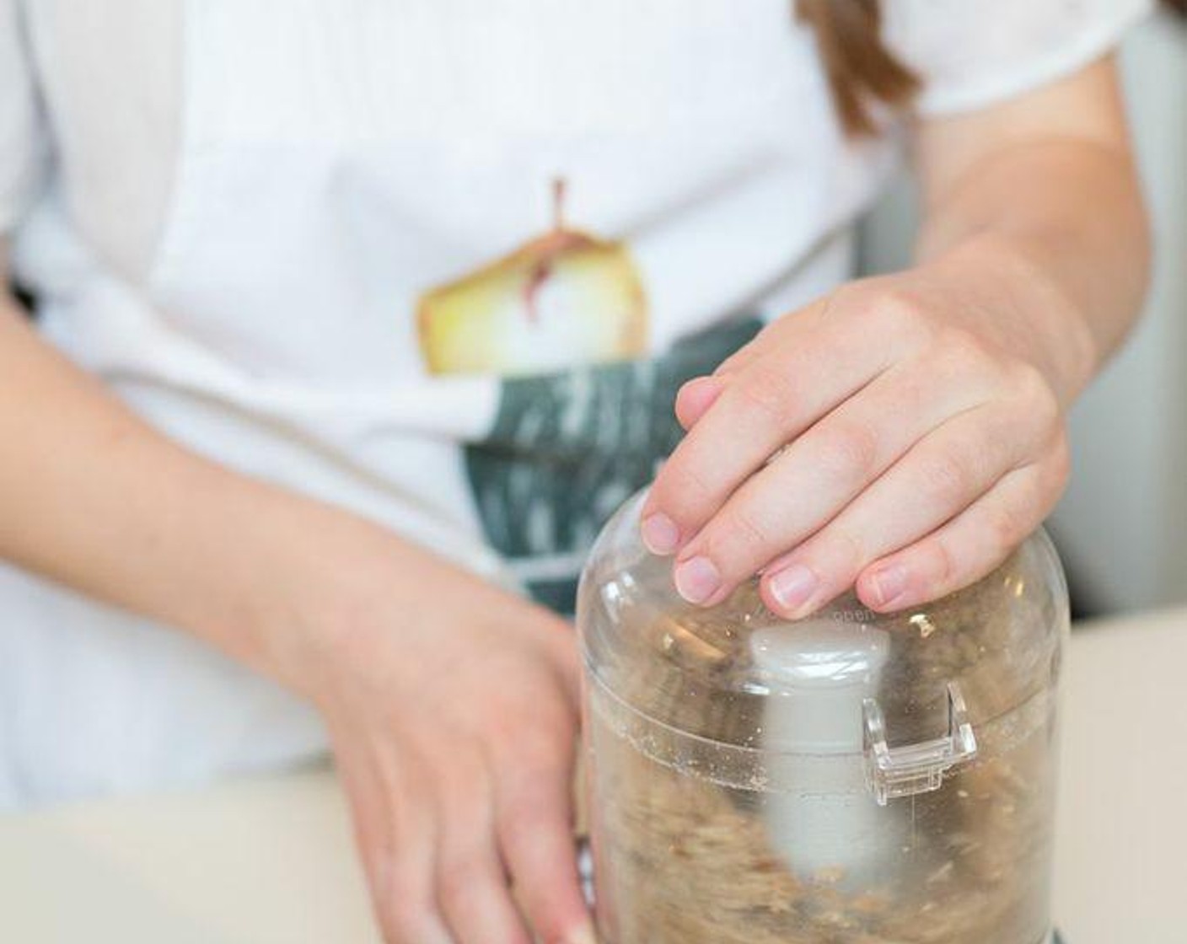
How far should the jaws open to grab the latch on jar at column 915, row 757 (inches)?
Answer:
1.1
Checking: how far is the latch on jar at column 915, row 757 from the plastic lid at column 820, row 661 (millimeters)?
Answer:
34
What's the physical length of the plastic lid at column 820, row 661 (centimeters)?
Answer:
12.0
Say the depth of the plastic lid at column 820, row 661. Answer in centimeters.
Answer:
71.8
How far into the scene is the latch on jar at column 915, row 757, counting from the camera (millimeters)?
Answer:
717
